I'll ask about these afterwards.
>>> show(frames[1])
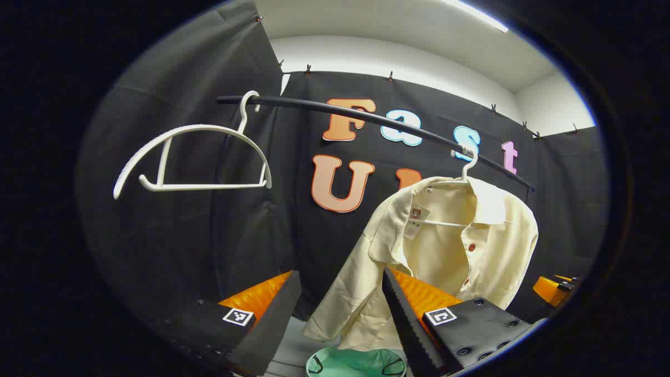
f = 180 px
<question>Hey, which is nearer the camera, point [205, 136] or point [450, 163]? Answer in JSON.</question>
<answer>{"result": "point [205, 136]"}</answer>
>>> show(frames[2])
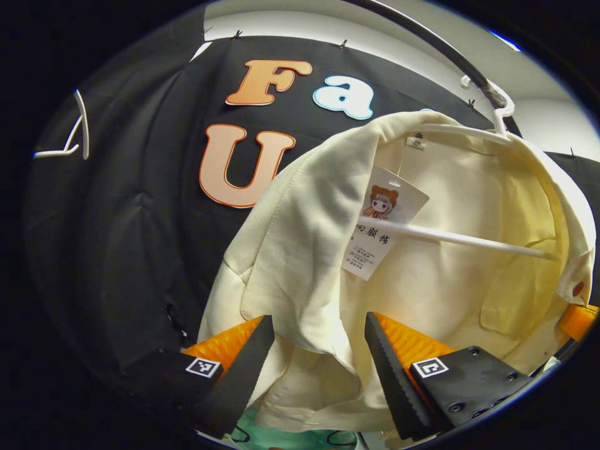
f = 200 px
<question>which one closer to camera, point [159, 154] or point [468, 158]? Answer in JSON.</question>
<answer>{"result": "point [468, 158]"}</answer>
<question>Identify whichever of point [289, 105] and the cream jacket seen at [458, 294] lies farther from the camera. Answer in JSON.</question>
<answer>{"result": "point [289, 105]"}</answer>
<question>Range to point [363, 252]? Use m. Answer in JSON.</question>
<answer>{"result_m": 0.163}</answer>
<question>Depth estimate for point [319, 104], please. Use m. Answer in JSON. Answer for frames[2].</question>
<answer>{"result_m": 0.630}</answer>
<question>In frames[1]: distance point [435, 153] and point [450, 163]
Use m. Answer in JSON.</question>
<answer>{"result_m": 0.116}</answer>
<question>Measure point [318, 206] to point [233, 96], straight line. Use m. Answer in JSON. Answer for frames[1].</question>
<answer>{"result_m": 0.816}</answer>
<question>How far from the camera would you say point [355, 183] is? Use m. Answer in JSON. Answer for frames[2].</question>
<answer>{"result_m": 0.124}</answer>
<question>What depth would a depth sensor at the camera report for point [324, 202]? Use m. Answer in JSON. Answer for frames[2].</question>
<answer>{"result_m": 0.134}</answer>
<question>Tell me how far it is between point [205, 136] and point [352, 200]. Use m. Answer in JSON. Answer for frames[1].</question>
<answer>{"result_m": 0.789}</answer>
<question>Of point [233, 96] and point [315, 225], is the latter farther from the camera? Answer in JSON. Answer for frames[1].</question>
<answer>{"result": true}</answer>
